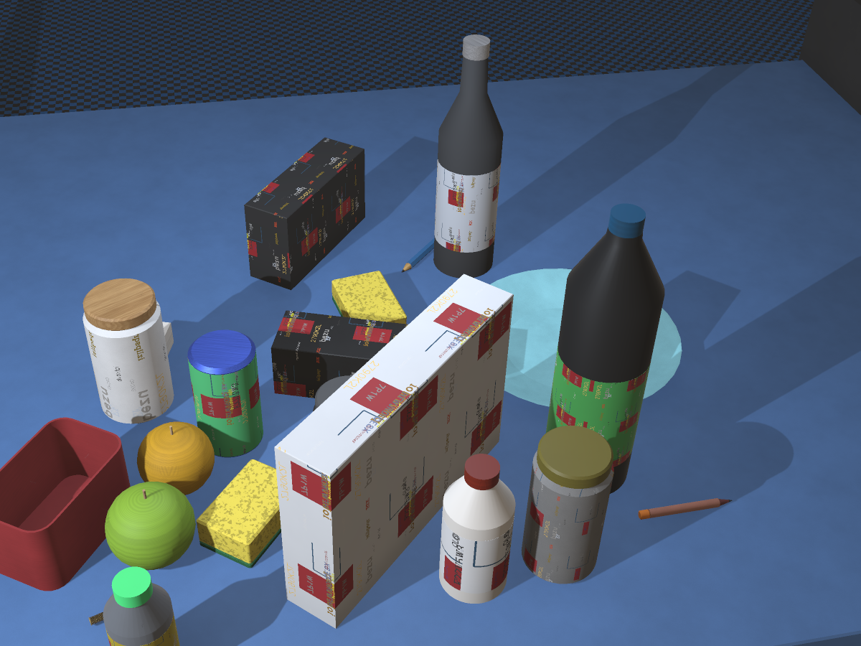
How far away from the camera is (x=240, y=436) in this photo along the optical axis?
43.68 inches

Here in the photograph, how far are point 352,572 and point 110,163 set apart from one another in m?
0.85

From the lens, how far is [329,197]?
1364 mm

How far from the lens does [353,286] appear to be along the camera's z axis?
1.31 meters

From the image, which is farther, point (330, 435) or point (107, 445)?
point (107, 445)

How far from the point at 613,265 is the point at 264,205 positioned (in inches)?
19.98

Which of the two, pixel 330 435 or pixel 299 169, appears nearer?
pixel 330 435

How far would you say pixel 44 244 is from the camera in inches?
55.41

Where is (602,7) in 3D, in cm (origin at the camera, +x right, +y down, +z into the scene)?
(56.6, -103.8, 362.0)

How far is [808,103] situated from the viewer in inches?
69.87

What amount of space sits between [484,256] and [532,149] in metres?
0.33

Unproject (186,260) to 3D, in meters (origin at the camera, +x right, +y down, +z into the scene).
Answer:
(-0.309, -0.079, 1.391)

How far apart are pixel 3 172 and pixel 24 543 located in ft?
2.46

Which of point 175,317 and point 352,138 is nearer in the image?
point 175,317

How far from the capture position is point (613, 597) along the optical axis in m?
1.01

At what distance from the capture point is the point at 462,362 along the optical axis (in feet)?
3.25

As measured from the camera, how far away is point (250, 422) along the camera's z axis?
1108 millimetres

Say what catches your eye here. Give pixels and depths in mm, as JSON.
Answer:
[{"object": "bottle", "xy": [139, 611], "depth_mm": 864}]
